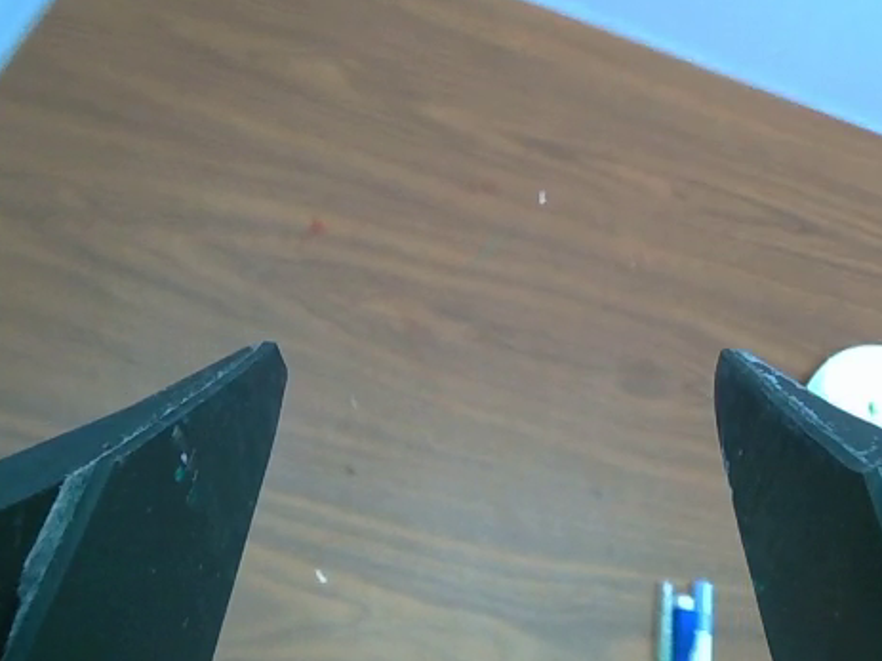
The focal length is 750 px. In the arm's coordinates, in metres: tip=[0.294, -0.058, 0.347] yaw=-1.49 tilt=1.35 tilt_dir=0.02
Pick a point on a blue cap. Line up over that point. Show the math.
Blue cap: pixel (703, 593)
Spot straight below the gripper: (353, 556)
Gap right in the image ≈ 0.224 m
Gap up in the image ≈ -0.016 m
Image right, in the arm's axes = (cos(yaw), sin(yaw)) = (cos(-1.49), sin(-1.49)) = (0.081, -0.997)
Image up, in the arm's axes = (-sin(yaw), cos(yaw)) = (0.997, 0.081)
Move = gap right × image right + gap up × image up = 0.224 × (0.081, -0.997) + (-0.016) × (0.997, 0.081) = (0.002, -0.225) m
Target = tip + move = (0.294, -0.058) + (0.002, -0.225) = (0.296, -0.283) m
Length of the move = √(0.002² + (-0.225)²) = 0.225 m
Lined up already (within 0.02 m)? 0.225 ≥ 0.02, so no
